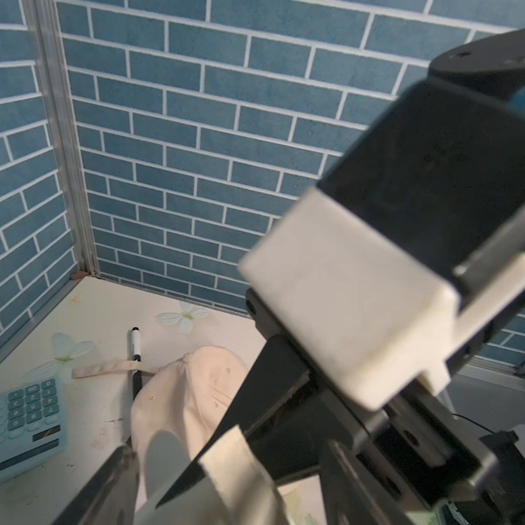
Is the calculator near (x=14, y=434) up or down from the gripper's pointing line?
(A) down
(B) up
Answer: A
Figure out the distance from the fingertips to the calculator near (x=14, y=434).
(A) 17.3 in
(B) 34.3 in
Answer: A
